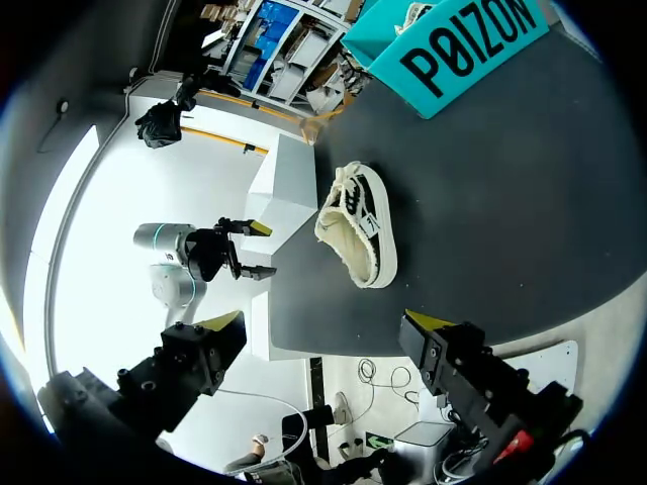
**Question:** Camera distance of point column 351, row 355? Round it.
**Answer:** 15 in

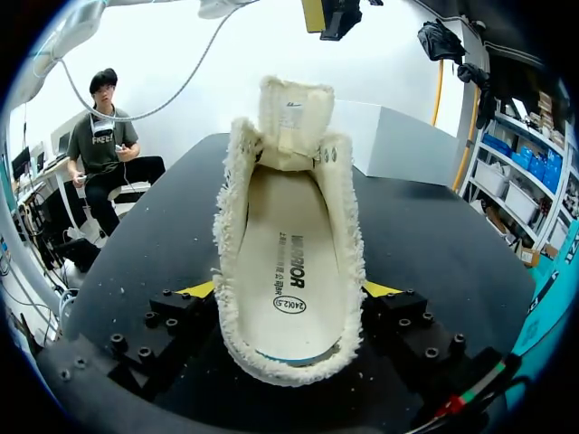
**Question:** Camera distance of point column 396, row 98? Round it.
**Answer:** 41 in

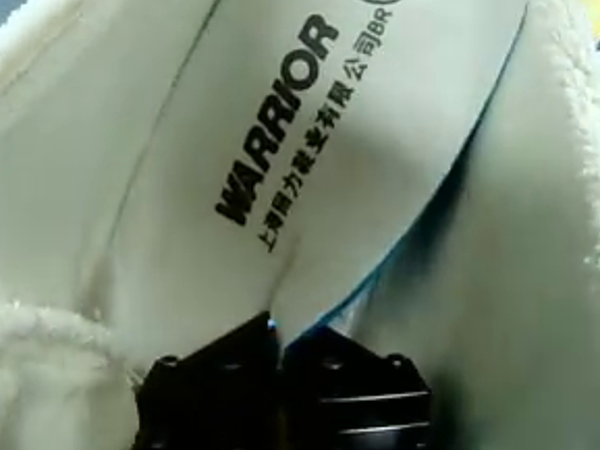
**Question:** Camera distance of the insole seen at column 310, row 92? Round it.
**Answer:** 3 in

